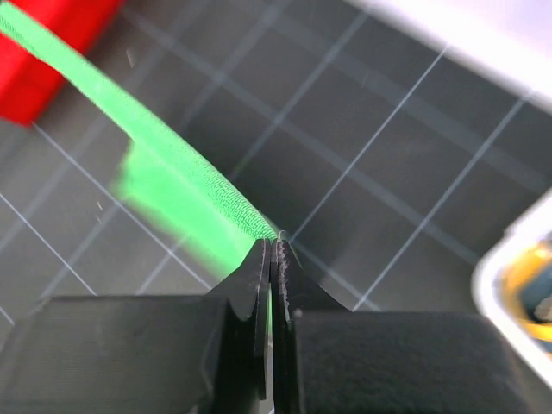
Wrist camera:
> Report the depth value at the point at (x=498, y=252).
About 27.9 centimetres
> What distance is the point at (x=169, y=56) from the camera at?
About 47.2 centimetres
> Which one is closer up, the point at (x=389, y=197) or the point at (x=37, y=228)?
The point at (x=389, y=197)
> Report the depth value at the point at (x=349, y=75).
About 42.0 centimetres
